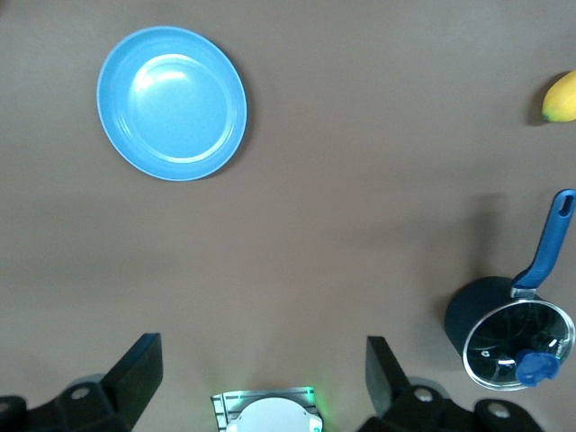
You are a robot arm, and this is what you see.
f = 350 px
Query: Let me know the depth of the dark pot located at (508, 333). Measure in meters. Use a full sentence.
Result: From the lens, the dark pot located at (508, 333) is about 0.57 metres away.
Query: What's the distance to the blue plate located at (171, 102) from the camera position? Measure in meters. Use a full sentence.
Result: The scene depth at the blue plate located at (171, 102) is 0.48 metres.
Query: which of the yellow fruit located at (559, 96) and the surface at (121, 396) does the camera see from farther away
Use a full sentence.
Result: Between the yellow fruit located at (559, 96) and the surface at (121, 396), the object deeper in the scene is the yellow fruit located at (559, 96).
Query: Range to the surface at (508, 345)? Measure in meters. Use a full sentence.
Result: The scene depth at the surface at (508, 345) is 0.57 metres.
